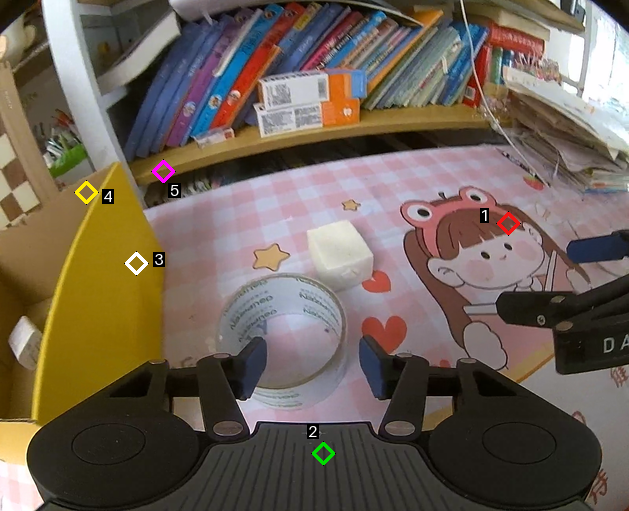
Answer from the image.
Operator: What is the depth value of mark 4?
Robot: 0.196 metres
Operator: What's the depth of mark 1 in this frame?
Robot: 0.284 metres
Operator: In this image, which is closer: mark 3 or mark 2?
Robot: Mark 2
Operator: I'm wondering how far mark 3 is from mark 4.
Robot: 0.089 metres
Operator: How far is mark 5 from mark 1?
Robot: 0.443 metres
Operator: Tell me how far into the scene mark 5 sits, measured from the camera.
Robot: 0.346 metres
